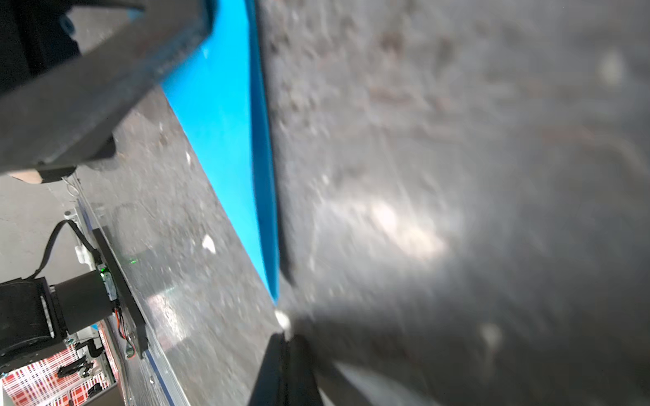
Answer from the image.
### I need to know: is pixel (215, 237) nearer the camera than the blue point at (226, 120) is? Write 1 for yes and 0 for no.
0

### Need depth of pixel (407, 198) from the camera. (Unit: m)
Pixel (407, 198) sits about 0.057 m away.

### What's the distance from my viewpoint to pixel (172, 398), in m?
It's about 0.285 m away.

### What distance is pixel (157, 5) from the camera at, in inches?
Its depth is about 2.7 in.

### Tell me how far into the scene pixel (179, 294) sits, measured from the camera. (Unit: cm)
Close to 17.9 cm.

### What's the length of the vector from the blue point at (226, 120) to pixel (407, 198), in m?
Somewhere around 0.060 m.

